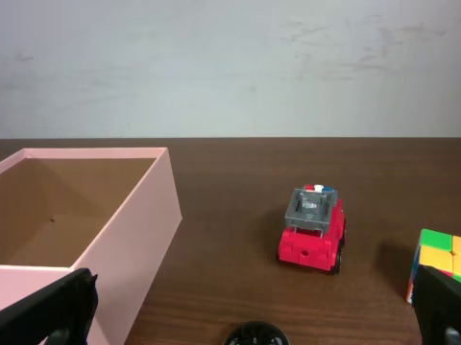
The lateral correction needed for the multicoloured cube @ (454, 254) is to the right.
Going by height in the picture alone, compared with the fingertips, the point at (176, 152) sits higher.
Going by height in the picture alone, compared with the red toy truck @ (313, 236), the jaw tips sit lower.
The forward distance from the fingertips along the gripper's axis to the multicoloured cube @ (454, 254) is 135 mm.
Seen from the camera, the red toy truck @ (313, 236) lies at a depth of 286 mm.
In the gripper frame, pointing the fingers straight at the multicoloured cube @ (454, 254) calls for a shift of 174 mm right and 99 mm down.
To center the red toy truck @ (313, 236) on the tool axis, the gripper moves 61 mm right and 102 mm down.
